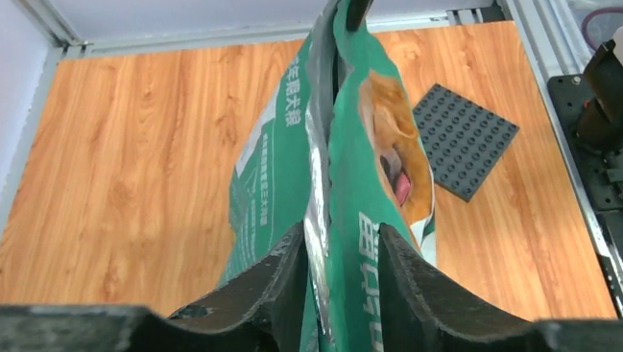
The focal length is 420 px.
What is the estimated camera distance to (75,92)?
2.112 ft

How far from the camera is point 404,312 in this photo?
0.080 metres

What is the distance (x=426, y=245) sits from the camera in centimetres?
30.6

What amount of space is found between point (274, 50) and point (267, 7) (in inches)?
4.16

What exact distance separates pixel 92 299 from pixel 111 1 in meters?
0.464

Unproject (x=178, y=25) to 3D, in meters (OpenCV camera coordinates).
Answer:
(-0.224, -0.254, 0.724)

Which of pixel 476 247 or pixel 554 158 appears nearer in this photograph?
pixel 476 247

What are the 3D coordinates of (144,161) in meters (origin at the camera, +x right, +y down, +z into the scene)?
(-0.220, -0.019, 0.570)

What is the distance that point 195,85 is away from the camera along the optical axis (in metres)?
0.622

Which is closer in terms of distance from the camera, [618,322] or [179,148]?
[618,322]

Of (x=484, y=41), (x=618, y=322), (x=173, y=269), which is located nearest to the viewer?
(x=618, y=322)

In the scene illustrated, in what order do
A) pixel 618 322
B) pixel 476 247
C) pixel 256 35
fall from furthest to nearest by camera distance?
pixel 256 35 → pixel 476 247 → pixel 618 322

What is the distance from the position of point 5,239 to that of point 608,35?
2.839ft

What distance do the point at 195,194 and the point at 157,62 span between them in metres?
0.243

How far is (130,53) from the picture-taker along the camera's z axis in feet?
2.302

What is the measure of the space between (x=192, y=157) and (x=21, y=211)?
22.3cm

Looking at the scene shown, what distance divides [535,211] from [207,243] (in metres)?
0.390

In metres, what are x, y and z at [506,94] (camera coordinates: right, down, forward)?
(0.268, -0.112, 0.550)

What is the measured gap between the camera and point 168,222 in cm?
52.3

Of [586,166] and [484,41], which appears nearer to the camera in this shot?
[586,166]

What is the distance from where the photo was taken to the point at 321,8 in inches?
27.35

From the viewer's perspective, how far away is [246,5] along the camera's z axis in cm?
69.3

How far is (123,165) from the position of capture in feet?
1.872
